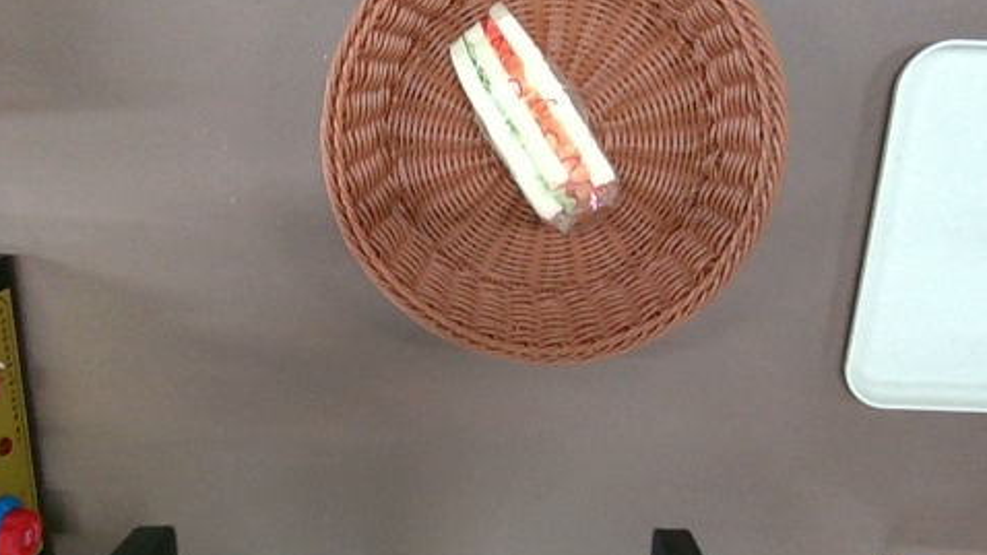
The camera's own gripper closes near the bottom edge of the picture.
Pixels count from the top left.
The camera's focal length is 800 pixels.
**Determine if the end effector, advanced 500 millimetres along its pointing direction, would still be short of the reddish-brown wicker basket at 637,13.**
No

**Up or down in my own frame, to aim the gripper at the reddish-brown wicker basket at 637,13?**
Up

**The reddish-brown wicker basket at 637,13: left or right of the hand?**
Right

